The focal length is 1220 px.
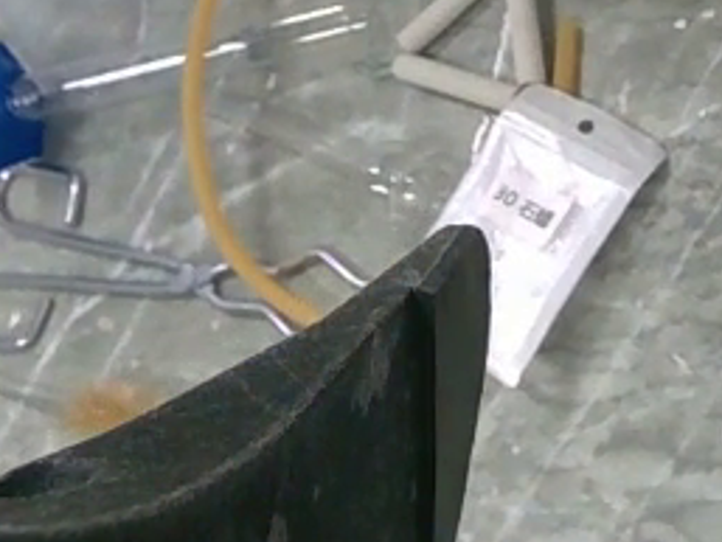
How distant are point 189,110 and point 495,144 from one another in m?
0.125

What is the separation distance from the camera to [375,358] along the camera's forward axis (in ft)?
0.359

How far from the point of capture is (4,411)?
1.793 ft

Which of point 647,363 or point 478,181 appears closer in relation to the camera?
point 647,363

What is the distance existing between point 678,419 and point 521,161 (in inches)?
4.06

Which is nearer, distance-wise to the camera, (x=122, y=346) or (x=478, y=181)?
(x=478, y=181)

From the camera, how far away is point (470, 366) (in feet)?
0.501

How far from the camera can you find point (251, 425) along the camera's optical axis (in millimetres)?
96

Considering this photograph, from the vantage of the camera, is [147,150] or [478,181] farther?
[147,150]

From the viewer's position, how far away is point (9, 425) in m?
0.542

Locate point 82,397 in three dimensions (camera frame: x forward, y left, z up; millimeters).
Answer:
(521, 102, -46)

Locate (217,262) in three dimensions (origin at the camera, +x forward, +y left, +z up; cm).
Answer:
(50.6, 5.2, 0.5)

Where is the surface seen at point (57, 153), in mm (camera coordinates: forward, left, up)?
(565, 124, 52)

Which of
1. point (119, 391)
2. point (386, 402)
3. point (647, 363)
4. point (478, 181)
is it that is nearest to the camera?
point (386, 402)

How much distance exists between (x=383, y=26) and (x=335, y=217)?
7.8cm

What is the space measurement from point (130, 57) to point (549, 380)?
0.247 m

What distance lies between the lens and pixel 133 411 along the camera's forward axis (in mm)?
484

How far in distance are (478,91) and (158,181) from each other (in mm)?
150

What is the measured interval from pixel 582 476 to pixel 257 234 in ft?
0.545

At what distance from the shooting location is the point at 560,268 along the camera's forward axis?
0.406m

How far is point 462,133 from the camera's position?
45.8cm

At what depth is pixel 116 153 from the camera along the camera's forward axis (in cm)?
54.7

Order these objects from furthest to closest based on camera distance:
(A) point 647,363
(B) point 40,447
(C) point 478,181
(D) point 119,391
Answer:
(B) point 40,447 > (D) point 119,391 > (C) point 478,181 > (A) point 647,363
